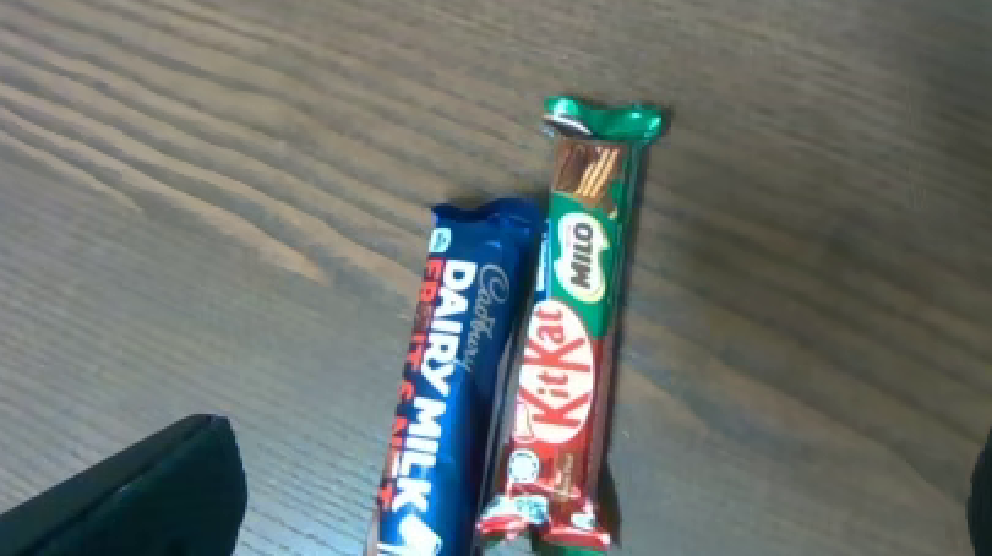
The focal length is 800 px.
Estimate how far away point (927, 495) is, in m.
0.24
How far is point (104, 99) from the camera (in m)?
0.29
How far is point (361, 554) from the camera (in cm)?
24.1
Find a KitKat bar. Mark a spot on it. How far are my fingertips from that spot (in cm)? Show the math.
Where the fingertips would meet: at (590, 461), depth ~ 9.5 cm
KitKat bar: at (552, 459), depth ~ 22.9 cm
Forward = object depth - fingertip depth = 22.9 - 9.5 = 13.4 cm
Right of the fingertips ~ -1.2 cm
Down from the fingertips ~ 4.7 cm
Total distance = sqrt(forward**2 + right**2 + down**2) = sqrt(13.4**2 + (-1.2)**2 + 4.7**2) = 14.3 cm
